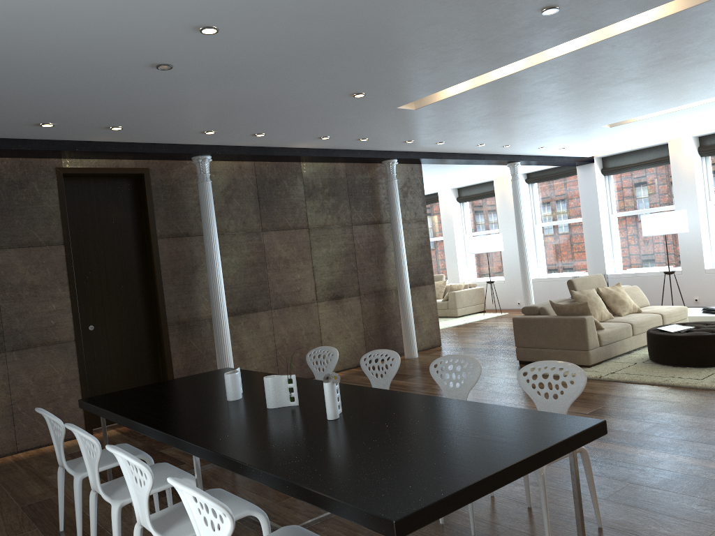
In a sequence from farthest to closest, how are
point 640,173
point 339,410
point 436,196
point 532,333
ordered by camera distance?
point 436,196
point 640,173
point 532,333
point 339,410

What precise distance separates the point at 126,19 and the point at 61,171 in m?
3.46

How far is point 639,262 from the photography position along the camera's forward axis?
1203 centimetres

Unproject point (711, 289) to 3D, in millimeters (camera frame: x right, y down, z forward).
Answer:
(6148, 382, 10742)

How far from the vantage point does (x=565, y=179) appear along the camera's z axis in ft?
43.0

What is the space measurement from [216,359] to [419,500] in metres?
5.57

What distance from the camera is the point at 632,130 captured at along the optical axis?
9438mm

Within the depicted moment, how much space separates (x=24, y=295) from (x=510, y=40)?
16.7 feet

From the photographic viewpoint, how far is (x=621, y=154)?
39.6 ft

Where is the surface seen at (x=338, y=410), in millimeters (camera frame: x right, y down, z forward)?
(-95, 728, 3174)

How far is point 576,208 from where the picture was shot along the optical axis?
1300cm

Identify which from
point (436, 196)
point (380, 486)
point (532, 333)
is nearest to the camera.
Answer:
point (380, 486)

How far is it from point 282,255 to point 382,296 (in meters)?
1.79

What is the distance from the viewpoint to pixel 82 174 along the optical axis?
6647mm

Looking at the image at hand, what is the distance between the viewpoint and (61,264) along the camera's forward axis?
6381mm

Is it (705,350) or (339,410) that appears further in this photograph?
(705,350)

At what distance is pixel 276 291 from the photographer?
796 centimetres

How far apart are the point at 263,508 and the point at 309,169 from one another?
5.31m

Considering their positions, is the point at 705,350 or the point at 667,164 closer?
the point at 705,350

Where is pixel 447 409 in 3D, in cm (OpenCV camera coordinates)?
(44, 69, 303)

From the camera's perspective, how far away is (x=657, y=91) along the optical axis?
22.6 ft

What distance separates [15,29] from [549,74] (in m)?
4.29

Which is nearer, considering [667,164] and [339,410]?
[339,410]
